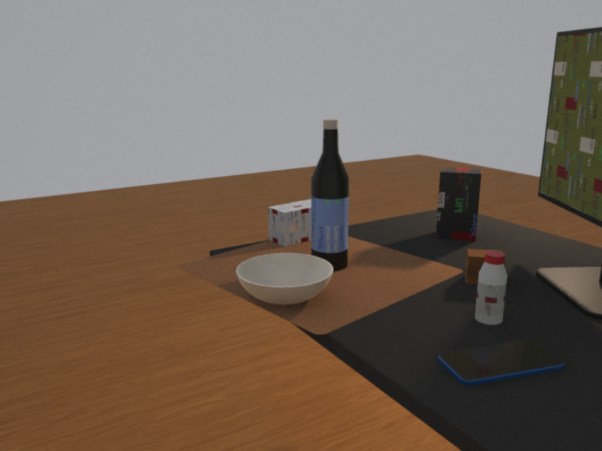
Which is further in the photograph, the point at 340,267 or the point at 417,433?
the point at 417,433

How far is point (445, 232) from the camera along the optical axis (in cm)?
132.7

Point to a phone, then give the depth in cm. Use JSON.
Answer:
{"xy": [499, 362], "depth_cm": 76.3}

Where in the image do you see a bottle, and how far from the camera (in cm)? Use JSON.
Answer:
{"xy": [330, 201], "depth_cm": 108.4}

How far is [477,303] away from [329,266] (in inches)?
10.42

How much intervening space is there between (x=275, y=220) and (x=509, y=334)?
606mm

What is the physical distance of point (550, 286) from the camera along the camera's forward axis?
1.04 meters

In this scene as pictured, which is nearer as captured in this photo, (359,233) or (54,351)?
(359,233)

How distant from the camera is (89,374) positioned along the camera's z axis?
2122 mm

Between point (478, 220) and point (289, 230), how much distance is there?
546 mm

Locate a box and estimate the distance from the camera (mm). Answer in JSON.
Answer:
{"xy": [290, 222], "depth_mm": 1274}

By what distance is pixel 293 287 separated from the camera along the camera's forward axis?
91.1cm

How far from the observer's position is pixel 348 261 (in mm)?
1184

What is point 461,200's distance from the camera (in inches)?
50.99

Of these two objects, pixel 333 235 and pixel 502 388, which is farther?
pixel 333 235

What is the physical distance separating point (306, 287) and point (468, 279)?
0.34 metres

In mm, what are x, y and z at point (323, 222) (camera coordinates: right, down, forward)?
(44, -7, 1099)

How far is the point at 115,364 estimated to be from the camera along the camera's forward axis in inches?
86.45

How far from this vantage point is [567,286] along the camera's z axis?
1017 millimetres

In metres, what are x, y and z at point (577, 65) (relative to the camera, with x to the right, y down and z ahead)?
(0.538, -0.311, 1.079)
